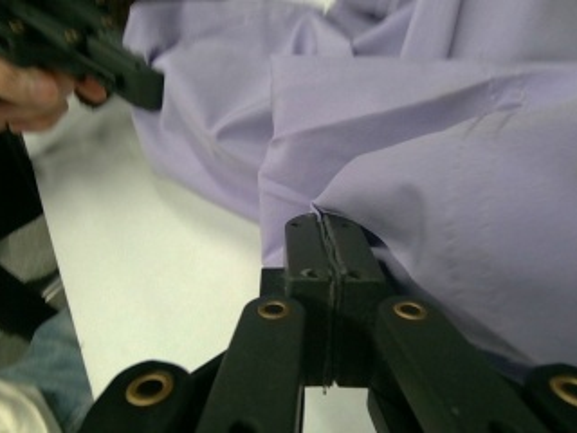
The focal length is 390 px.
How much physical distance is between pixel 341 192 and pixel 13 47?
0.179 m

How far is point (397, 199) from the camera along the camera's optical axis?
0.095m

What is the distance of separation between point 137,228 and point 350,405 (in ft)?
0.532

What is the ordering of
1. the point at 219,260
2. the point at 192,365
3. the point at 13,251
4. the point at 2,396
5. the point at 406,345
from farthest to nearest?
the point at 13,251
the point at 2,396
the point at 219,260
the point at 192,365
the point at 406,345

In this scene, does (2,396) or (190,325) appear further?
(2,396)

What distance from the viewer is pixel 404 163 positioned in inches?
3.81

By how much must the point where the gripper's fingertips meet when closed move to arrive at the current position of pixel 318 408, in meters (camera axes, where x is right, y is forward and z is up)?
(0.005, 0.032, -0.062)

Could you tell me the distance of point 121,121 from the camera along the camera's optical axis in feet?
1.029

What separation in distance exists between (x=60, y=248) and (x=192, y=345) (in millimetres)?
142

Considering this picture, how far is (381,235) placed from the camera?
0.100 m

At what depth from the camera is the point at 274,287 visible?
3.50 inches

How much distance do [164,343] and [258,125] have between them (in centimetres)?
11.2

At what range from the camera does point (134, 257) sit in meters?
0.225

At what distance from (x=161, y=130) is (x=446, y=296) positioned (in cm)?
15.9

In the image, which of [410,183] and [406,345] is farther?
[410,183]

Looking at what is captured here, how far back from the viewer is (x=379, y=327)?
2.75 inches

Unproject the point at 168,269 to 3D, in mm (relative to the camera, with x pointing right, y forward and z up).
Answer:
(-65, 209, -29)

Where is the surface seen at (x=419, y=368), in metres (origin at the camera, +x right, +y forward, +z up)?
(0.019, 0.056, -0.022)

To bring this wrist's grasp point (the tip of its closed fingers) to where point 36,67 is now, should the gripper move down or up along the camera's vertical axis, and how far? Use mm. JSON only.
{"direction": "up", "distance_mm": 87}

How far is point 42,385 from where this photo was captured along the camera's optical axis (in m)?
0.316

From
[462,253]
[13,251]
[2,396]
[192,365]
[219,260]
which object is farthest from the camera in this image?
[13,251]

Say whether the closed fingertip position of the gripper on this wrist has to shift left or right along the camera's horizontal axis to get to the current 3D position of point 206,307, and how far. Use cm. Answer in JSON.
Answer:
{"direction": "left", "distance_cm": 4.6}

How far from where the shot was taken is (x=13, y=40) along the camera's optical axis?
0.590ft

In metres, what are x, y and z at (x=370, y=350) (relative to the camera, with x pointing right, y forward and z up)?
(0.017, 0.079, -0.027)

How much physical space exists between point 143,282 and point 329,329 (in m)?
0.159

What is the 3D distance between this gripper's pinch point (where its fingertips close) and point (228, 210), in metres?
0.109

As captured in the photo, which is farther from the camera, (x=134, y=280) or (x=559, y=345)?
(x=134, y=280)
